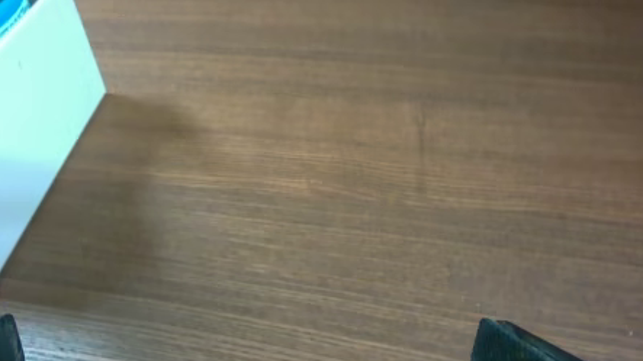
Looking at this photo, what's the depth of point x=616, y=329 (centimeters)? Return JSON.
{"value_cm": 26.5}
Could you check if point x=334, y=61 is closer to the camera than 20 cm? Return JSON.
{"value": false}
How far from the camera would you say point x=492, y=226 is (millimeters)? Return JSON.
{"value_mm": 303}
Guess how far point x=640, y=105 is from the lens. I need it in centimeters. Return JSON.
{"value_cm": 38.5}
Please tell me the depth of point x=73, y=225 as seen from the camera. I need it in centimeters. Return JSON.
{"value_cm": 28.4}
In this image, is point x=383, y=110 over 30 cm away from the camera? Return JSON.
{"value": true}
